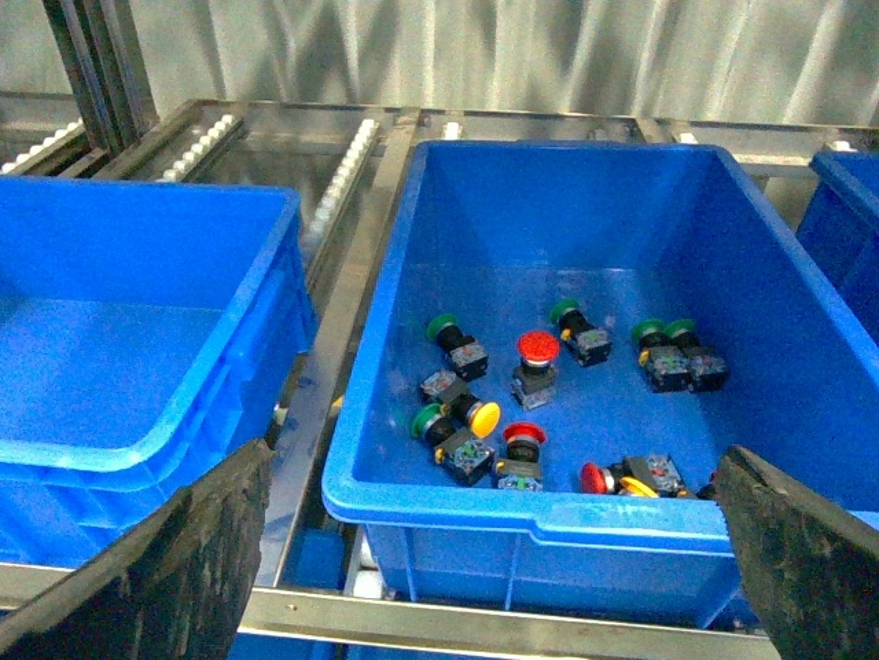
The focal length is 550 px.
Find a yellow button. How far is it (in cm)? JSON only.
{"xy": [486, 415], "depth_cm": 51.2}
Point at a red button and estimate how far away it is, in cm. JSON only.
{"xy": [539, 347], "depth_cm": 51.3}
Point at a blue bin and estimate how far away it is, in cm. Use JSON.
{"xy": [157, 315], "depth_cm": 64.5}
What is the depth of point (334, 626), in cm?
37.7
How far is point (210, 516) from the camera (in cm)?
7.8
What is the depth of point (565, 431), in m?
0.53
